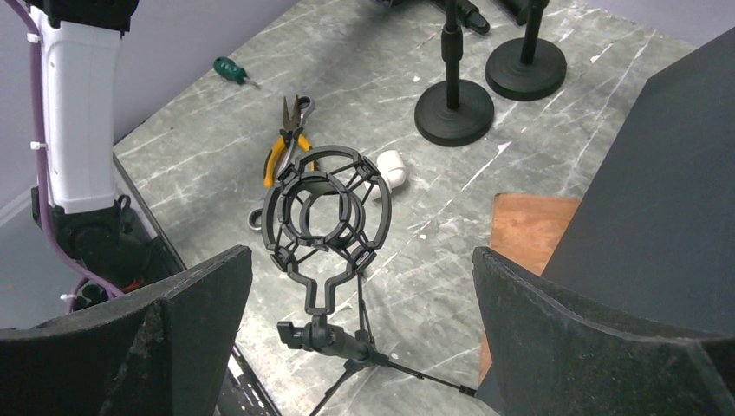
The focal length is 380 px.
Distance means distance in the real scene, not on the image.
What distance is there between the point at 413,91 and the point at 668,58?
0.347 metres

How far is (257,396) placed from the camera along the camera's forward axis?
422mm

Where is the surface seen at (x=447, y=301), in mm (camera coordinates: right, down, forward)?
(83, 107, 425)

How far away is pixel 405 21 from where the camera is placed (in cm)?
63.8

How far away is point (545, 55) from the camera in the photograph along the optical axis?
0.524 meters

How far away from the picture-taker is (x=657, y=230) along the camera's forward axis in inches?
11.13

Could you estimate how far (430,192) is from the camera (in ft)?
1.602

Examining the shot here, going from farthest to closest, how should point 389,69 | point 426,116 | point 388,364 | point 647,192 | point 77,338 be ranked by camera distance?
point 389,69
point 426,116
point 388,364
point 647,192
point 77,338

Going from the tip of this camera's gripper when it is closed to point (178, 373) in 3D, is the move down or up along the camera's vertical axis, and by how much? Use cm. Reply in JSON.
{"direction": "down", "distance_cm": 2.4}

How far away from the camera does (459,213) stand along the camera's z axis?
18.42 inches

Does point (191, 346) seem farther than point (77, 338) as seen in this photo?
Yes

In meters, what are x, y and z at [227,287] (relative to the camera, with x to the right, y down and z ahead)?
(-0.049, 0.027, 0.124)

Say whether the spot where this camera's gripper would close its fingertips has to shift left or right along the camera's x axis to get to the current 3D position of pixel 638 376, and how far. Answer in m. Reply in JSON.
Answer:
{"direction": "right", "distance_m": 0.044}

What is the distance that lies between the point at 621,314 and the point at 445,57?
0.402 metres

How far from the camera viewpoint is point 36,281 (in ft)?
1.826

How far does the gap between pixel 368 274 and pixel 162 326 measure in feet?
1.236

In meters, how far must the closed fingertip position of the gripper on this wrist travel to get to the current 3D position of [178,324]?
0.071

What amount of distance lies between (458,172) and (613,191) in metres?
0.178

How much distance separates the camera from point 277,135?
1.920 feet

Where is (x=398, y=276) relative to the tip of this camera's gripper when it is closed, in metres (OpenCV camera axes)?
(0.034, 0.065, 0.300)

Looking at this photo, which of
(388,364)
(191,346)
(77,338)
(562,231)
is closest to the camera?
(77,338)

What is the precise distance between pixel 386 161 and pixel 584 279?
0.861 ft

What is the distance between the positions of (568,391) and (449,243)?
384 mm

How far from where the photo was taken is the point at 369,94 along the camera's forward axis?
58.3 cm

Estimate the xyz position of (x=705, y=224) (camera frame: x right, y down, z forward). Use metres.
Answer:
(0.220, 0.012, 0.247)

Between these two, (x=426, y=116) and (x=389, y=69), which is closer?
(x=426, y=116)

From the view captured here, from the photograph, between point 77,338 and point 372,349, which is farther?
point 372,349
